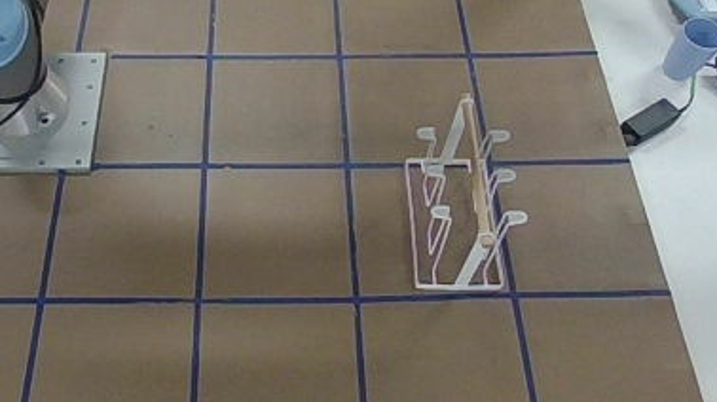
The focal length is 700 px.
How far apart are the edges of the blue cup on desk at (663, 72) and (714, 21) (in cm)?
12.1
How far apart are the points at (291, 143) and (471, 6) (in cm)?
47.1
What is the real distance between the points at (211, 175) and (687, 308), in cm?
80.3
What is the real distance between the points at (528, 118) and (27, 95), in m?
0.846
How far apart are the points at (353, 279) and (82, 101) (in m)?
0.566
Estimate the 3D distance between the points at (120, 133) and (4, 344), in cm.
39.9
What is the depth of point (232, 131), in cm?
121.5
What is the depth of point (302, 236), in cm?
111.3
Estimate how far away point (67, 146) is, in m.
1.185
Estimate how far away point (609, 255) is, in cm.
108.9
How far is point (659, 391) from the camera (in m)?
0.986
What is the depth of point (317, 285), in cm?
107.3
